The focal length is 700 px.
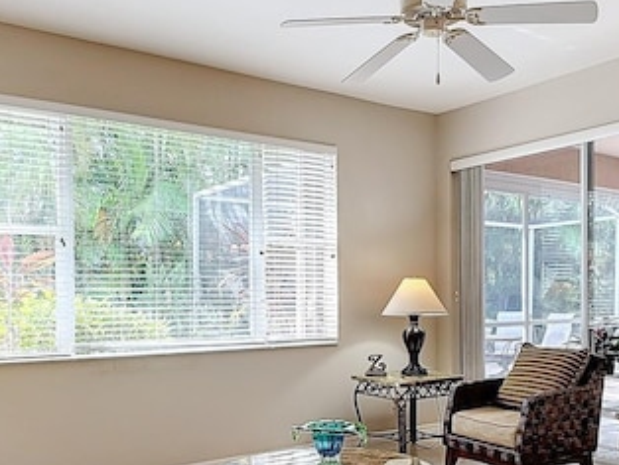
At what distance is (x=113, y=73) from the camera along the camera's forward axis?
15.4ft

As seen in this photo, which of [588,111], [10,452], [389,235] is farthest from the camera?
[389,235]

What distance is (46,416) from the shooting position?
13.8 feet

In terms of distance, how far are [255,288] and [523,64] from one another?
2489mm

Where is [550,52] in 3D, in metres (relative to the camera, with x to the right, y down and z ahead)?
(1.61, -1.19, 4.68)

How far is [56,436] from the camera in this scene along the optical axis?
4.24 m

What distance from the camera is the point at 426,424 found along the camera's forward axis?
5992 mm

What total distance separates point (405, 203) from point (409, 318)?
1026mm

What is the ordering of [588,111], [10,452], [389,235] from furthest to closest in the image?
[389,235]
[588,111]
[10,452]

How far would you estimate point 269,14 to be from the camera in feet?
13.6

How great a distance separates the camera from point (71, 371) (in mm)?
4333

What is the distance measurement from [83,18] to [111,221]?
1216 millimetres

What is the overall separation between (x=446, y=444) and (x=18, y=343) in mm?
2740

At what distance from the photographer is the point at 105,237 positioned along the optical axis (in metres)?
4.53

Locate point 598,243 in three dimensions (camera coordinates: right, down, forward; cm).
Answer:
(214, 9, 508)

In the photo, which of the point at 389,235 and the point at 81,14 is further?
the point at 389,235

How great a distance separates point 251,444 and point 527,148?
10.2 feet

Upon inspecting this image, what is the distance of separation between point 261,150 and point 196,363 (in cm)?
164

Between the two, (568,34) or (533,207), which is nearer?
(568,34)

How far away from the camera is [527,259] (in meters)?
5.53

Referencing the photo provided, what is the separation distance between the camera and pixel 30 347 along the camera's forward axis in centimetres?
423

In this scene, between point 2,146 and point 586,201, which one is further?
point 586,201

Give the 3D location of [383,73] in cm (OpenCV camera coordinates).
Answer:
(55, -114, 518)
